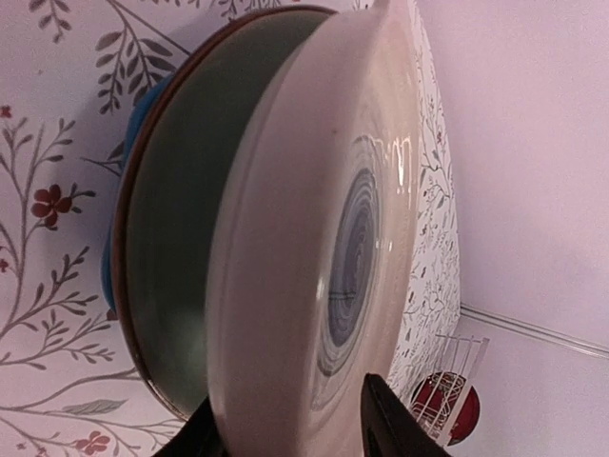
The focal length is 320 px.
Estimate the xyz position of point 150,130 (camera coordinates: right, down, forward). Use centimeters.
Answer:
(-3.6, -2.2, 6.9)

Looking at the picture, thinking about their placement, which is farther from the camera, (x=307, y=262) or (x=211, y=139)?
(x=211, y=139)

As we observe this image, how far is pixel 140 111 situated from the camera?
0.074m

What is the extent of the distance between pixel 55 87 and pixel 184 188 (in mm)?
56

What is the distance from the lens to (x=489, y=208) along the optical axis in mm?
467

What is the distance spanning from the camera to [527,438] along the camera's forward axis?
621 mm

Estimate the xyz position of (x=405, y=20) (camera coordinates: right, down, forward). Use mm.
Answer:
(88, -172, 228)

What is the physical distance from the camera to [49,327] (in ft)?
0.279

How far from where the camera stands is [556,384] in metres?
0.665

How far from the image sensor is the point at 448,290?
23.26 inches

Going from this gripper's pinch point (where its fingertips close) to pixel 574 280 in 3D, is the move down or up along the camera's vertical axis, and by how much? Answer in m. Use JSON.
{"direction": "down", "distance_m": 0.061}

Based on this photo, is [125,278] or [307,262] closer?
[307,262]

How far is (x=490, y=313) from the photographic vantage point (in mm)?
859

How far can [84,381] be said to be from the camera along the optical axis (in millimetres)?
97

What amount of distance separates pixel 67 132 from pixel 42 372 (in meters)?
0.085

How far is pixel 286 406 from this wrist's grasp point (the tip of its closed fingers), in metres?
0.050

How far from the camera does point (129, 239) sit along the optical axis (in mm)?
71

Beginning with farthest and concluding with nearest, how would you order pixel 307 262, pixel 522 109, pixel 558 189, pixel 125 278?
pixel 558 189, pixel 522 109, pixel 125 278, pixel 307 262

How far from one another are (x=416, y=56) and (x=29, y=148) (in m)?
0.291

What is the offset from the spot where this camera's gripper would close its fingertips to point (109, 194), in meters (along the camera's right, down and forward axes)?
(-0.065, -0.062, 0.003)

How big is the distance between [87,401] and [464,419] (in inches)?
26.43

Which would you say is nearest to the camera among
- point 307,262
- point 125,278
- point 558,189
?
point 307,262

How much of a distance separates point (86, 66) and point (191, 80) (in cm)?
4.3

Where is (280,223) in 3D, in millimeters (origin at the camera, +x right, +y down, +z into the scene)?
(-3, 0, 48)

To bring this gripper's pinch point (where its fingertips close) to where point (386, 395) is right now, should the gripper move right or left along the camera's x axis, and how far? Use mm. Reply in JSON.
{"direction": "right", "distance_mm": 23}

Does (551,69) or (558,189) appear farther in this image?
(558,189)

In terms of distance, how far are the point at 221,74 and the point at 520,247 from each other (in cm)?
60.9
